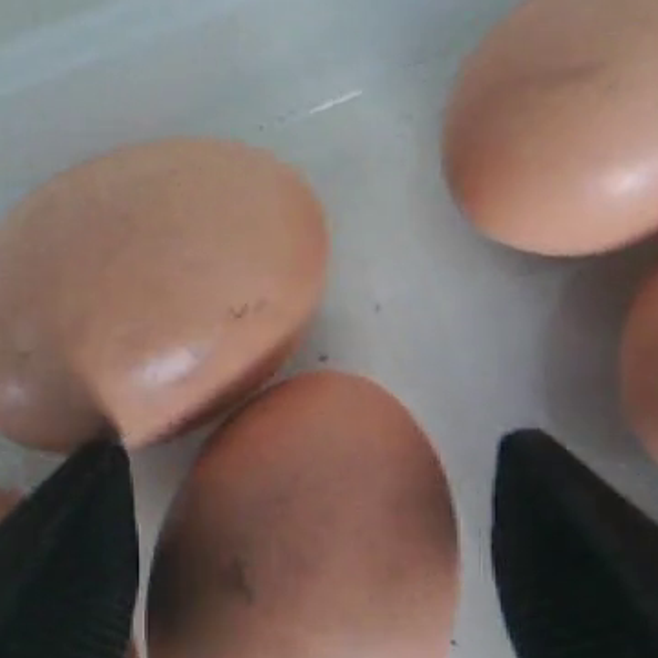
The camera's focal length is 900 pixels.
Is the egg located at (646, 74) rightward of where the gripper currently is? Return a boolean. Answer: true
how far forward along the gripper's axis is the egg located at (646, 74) relative to the finger tips
In inches, please. Answer: ~1.0in
Up or down in my own frame, to aim at the egg located at (646, 74)? Answer: up
